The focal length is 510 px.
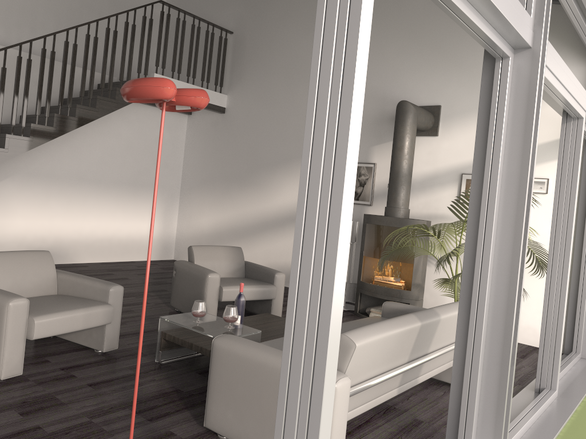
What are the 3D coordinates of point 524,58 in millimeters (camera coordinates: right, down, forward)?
(1189, -730, 2605)

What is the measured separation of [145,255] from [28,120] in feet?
9.91

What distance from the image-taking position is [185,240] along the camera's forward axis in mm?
9188

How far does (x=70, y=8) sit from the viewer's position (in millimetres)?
8516

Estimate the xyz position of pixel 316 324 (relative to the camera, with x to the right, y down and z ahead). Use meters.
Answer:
(0.06, 0.34, 1.37)

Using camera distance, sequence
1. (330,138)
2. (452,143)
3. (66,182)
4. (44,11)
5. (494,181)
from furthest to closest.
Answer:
(44,11), (66,182), (452,143), (494,181), (330,138)

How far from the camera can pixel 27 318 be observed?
3273 mm

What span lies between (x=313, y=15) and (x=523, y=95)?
18.4 ft

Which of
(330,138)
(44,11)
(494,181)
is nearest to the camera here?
(330,138)

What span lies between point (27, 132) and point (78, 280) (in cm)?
315

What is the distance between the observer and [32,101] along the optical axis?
720cm

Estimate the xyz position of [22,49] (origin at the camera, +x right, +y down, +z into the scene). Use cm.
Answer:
(-426, -237, 798)

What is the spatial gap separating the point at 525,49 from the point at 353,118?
1713 mm

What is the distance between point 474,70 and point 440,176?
1.33 metres

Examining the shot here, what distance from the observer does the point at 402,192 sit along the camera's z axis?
5892 millimetres

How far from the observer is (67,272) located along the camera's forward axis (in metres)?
4.16

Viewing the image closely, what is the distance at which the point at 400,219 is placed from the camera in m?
5.78

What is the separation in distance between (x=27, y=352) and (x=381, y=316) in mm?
2783

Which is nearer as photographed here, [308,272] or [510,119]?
[308,272]

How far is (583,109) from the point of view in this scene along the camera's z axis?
381 centimetres

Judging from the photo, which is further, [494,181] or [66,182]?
[66,182]

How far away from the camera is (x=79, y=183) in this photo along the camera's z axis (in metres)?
7.83

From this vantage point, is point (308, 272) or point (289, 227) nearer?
point (308, 272)
